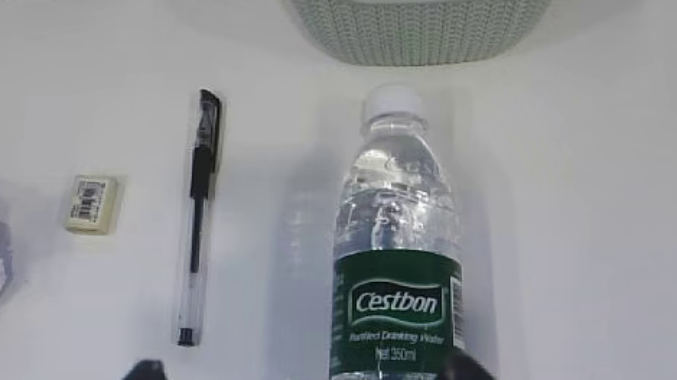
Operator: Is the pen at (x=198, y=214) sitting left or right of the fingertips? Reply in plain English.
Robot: For alignment with the pen at (x=198, y=214), the direction of travel is left.
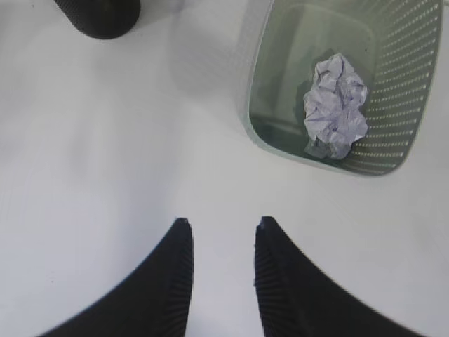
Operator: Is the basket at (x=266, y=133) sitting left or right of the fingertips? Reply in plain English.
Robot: For alignment with the basket at (x=266, y=133), the direction of travel is right.
